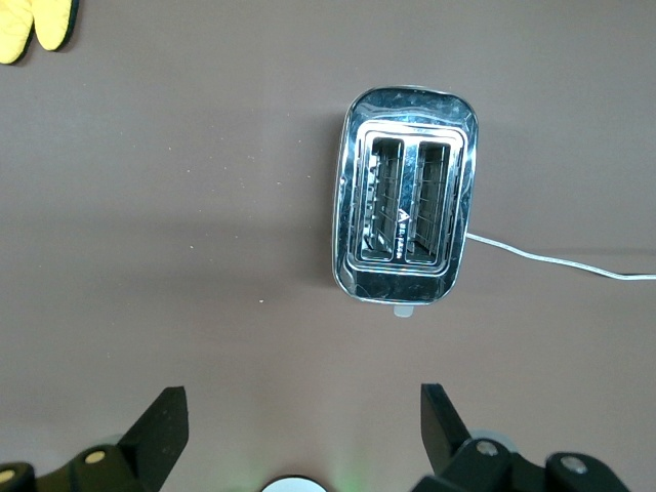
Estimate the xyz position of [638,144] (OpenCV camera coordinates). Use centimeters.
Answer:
(47.5, -16.0, 60.8)

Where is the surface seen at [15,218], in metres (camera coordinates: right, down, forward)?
(-0.498, -0.046, 0.622)

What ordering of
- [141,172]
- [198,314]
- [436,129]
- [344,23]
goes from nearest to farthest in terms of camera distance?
1. [436,129]
2. [344,23]
3. [141,172]
4. [198,314]

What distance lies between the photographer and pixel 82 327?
0.66m

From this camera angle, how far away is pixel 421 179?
528 mm

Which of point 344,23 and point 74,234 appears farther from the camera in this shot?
point 74,234

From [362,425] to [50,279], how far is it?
22.76 inches

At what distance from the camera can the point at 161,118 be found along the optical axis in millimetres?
597

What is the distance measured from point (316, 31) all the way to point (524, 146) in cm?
35.8

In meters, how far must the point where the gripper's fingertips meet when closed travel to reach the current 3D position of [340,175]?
0.31

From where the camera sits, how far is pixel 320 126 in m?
0.60

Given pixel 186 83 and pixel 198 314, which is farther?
pixel 198 314

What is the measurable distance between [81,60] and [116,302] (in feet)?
1.23

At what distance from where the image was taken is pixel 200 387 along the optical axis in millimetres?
679

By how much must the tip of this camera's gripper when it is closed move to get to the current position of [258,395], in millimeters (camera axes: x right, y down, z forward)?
(-113, 195, 519)

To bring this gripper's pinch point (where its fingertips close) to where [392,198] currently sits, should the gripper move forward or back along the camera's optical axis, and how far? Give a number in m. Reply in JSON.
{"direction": "forward", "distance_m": 0.304}

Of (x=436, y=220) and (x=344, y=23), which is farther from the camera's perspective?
(x=344, y=23)

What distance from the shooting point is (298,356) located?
670 millimetres

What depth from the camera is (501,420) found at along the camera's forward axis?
2.280 feet

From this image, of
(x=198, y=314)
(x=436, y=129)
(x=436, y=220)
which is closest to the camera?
(x=436, y=129)

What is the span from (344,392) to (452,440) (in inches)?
23.66

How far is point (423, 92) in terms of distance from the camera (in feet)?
1.39

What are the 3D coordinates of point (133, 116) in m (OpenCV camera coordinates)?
(-0.298, -0.199, 0.596)

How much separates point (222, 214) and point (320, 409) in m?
0.37

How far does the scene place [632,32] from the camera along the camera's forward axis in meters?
0.58

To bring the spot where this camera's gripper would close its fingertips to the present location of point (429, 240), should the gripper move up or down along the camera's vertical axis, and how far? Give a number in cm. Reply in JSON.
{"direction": "up", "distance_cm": 6.9}

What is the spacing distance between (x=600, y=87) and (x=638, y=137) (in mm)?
100
